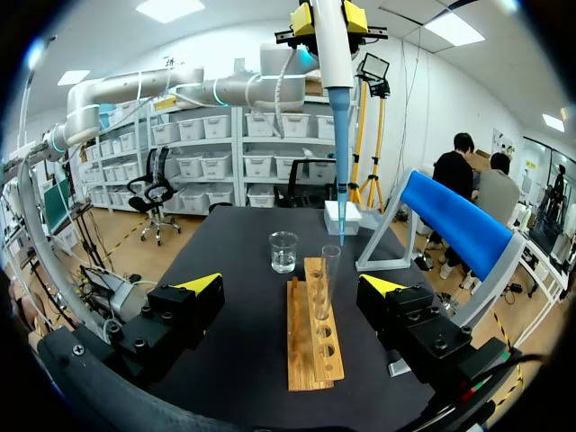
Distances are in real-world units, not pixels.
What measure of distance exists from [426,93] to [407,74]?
395mm

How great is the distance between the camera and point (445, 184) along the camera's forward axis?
1.15m

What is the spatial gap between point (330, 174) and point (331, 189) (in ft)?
0.47

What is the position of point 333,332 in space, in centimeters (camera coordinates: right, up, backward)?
(5.7, -16.6, -21.6)

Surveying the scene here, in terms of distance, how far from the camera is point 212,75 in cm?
183.1

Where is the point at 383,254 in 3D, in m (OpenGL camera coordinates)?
(0.271, -0.127, -0.504)

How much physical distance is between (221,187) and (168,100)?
1.28m

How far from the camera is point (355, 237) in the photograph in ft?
1.93

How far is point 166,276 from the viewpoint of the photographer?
38.4 cm

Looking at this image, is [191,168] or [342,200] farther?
[191,168]

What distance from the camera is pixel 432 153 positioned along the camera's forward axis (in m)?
2.16

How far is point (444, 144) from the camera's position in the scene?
207.4cm

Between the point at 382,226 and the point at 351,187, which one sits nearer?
the point at 382,226

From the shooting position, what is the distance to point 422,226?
1.92 meters

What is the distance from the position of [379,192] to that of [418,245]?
2.545 ft

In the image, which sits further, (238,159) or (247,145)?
(247,145)

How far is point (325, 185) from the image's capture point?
178.3 centimetres

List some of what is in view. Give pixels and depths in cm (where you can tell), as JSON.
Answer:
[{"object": "glass tube", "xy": [326, 283]}, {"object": "black desk", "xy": [244, 271], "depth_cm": 44.0}, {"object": "beaker", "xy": [283, 251]}, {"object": "wooden rack", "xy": [314, 334], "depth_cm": 21.6}, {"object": "pipette", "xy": [335, 54], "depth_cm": 9.8}]
